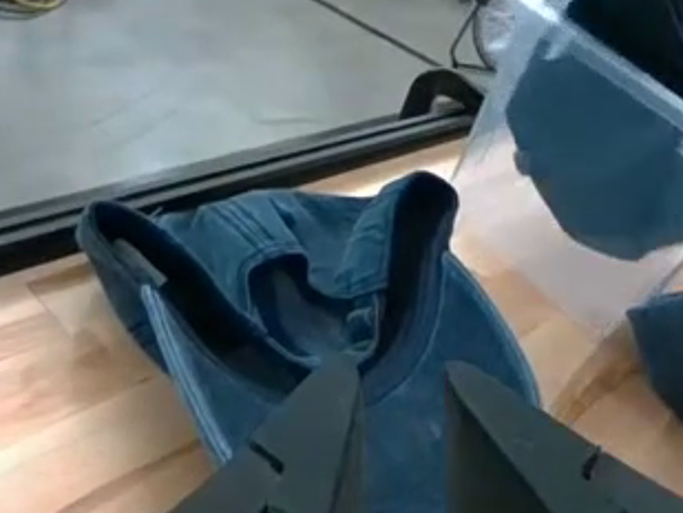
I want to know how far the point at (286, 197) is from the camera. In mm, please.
436 mm
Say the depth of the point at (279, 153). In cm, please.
52.1 cm
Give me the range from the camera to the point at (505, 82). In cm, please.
42.8 cm
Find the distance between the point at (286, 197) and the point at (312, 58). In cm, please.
252.1 cm
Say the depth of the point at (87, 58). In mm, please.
2407 mm
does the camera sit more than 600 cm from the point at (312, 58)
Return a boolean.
False
